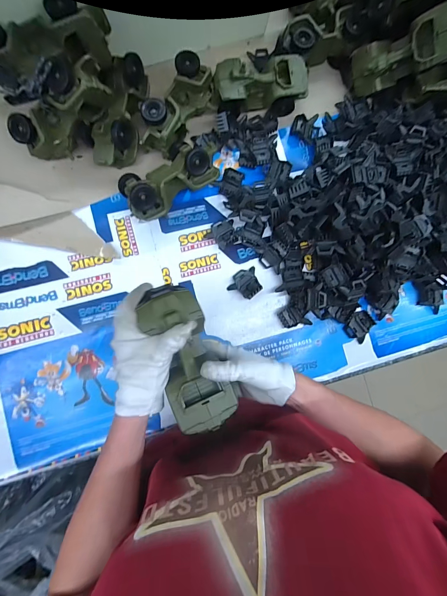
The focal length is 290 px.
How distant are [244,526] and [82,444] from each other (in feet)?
1.41

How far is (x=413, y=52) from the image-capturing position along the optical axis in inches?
19.76

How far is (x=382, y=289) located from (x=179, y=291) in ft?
1.27

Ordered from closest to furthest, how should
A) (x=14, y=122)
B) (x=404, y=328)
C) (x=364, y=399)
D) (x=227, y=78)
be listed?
(x=14, y=122) → (x=227, y=78) → (x=404, y=328) → (x=364, y=399)

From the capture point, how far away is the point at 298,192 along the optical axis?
53.3 centimetres

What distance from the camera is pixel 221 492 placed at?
23.0 cm

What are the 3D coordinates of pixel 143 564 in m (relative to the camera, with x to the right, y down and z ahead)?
(-0.052, 0.173, 0.188)

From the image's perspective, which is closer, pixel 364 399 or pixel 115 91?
pixel 115 91

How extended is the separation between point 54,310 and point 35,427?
0.21 meters

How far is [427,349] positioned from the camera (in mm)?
588

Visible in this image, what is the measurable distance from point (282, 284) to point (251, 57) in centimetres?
48.1

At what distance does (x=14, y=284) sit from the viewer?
20.94 inches

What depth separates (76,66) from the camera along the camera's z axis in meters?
0.43

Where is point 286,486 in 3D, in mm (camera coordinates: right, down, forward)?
(46, 138, 212)

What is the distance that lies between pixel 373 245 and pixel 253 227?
21.9cm

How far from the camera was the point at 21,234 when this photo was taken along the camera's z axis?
0.54 m

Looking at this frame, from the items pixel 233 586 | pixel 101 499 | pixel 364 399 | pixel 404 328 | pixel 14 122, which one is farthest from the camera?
pixel 364 399

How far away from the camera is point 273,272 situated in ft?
1.87

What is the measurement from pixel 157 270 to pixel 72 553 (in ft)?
1.35

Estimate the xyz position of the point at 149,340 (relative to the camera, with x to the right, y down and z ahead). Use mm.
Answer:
(-85, 50, 336)

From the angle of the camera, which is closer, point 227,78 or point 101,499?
point 101,499

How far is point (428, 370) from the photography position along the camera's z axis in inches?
51.75
